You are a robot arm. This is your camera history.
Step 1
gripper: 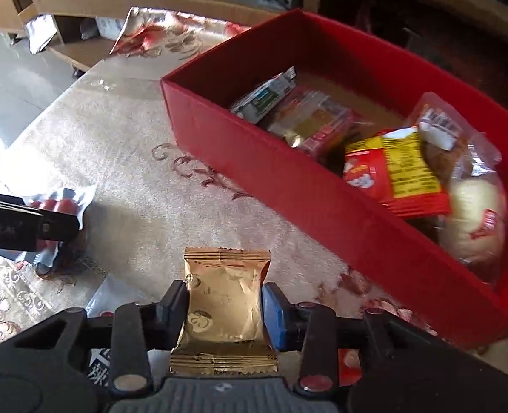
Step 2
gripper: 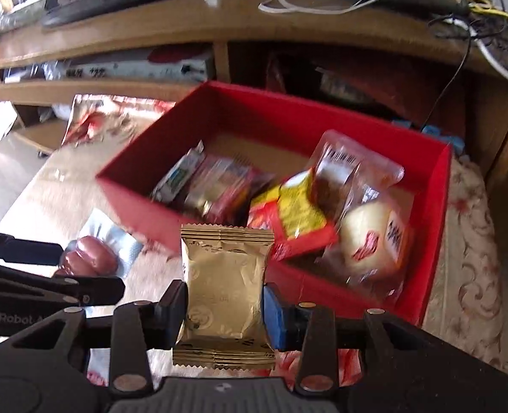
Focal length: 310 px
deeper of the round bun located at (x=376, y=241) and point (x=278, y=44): Point (x=278, y=44).
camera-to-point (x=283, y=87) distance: 17 inches.
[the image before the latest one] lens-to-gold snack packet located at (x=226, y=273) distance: 6 inches.
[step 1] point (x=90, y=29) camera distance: 26 inches.
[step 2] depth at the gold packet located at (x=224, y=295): 5 inches.
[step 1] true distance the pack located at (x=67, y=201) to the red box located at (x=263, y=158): 6 inches.
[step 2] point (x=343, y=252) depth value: 9 inches.
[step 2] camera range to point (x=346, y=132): 12 inches.
